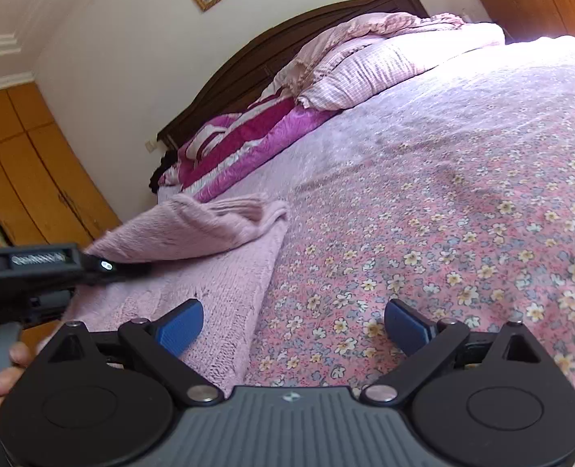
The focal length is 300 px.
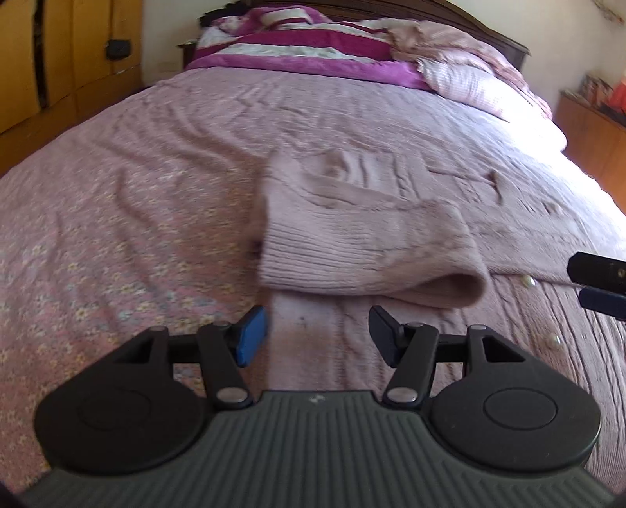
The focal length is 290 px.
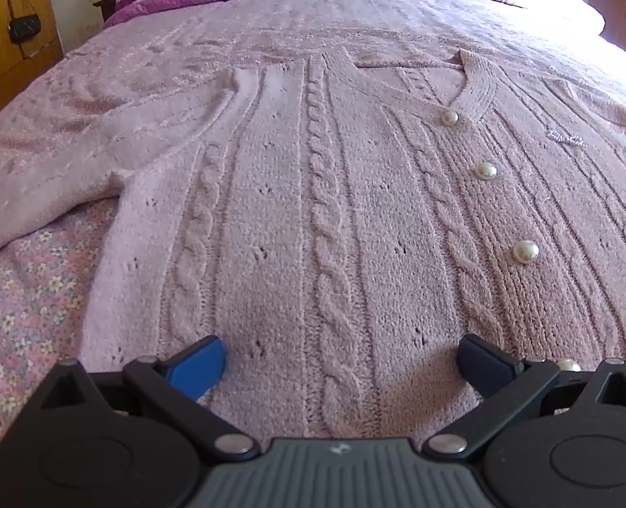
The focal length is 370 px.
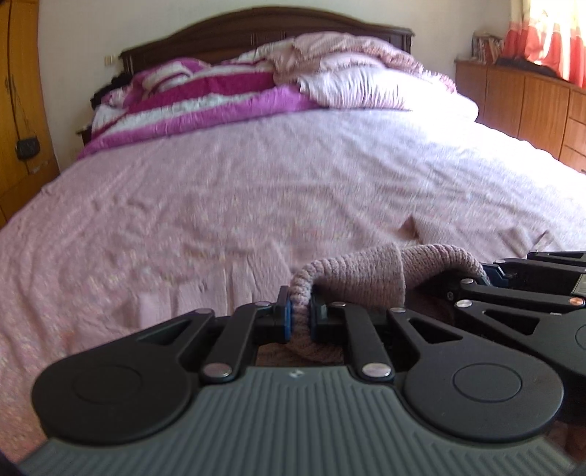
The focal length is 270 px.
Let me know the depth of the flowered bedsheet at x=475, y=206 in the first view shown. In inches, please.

around 6.8 in

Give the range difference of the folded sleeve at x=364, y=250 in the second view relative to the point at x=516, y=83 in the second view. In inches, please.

around -31.8 in

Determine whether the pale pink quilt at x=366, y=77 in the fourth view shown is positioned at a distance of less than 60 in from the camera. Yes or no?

yes

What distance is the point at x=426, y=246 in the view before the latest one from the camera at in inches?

around 7.0 in

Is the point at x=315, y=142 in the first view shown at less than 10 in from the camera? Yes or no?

no

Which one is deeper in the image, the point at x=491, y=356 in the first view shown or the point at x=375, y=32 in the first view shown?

the point at x=375, y=32 in the first view shown

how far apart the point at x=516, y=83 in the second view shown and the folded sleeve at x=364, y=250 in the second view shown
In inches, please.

around 57.9 in

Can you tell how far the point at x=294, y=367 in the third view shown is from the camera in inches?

around 5.5 in

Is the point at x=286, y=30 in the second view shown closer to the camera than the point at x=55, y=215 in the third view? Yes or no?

no

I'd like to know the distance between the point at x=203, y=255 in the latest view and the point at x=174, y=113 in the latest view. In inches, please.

around 43.7 in

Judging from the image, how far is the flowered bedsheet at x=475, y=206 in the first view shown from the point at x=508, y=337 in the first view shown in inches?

around 5.1 in

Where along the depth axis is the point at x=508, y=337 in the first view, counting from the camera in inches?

around 2.7 in

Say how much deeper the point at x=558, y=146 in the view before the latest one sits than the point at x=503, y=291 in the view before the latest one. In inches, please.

around 3.2 in

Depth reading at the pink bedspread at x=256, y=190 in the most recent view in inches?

around 14.8 in

